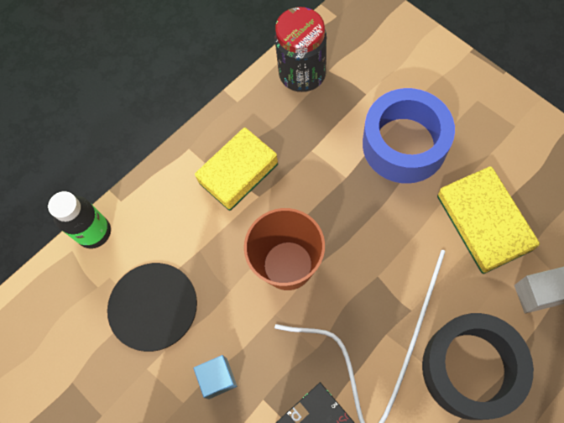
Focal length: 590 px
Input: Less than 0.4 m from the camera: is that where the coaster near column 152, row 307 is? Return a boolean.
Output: False
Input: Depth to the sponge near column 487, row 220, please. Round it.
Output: Roughly 0.69 m
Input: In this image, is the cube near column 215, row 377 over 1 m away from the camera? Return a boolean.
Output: False
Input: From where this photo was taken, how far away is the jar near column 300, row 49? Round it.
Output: Roughly 0.70 m
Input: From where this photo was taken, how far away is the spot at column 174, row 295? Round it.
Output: Roughly 0.70 m
